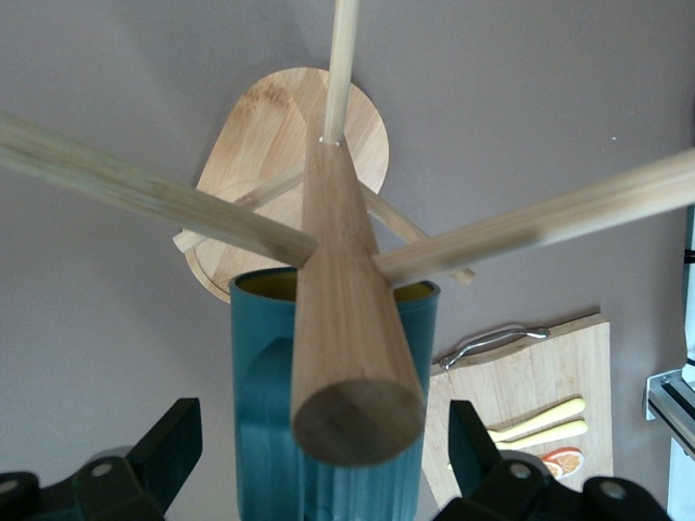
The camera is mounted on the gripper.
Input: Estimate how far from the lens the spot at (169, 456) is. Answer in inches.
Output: The depth is 4.9 in.
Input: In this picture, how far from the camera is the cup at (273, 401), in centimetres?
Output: 11.3 cm from the camera.
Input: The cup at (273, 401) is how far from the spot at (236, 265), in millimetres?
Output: That's roughly 272 mm.
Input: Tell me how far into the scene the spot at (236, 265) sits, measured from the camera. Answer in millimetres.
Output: Roughly 370 mm.
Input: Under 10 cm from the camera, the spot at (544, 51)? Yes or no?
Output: no
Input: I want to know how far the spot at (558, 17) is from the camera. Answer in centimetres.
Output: Looks like 30.5 cm.
